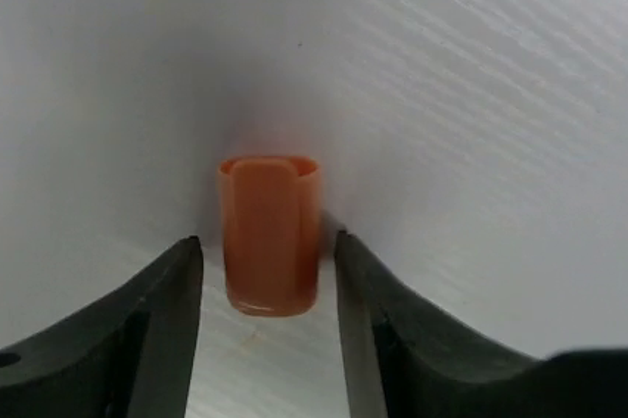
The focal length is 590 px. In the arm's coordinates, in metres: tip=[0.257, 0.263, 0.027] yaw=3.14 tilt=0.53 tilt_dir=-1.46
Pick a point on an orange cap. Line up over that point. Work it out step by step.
Orange cap: at (271, 193)
Spot straight below the gripper: (268, 247)
Gap right in the image ≈ 0.003 m
Gap up in the image ≈ 0.019 m
Image right, in the arm's axes = (cos(yaw), sin(yaw)) = (cos(3.14), sin(3.14)) = (-1.000, 0.002)
Image up, in the arm's axes = (-sin(yaw), cos(yaw)) = (-0.002, -1.000)
Move = gap right × image right + gap up × image up = 0.003 × (-1.000, 0.002) + 0.019 × (-0.002, -1.000) = (-0.003, -0.019) m
Target = tip + move = (0.257, 0.263) + (-0.003, -0.019) = (0.254, 0.244) m
Length of the move = √((-0.003)² + (-0.019)²) = 0.019 m
Lined up to begin with (within 0.02 m)? 0.019 < 0.02, so yes
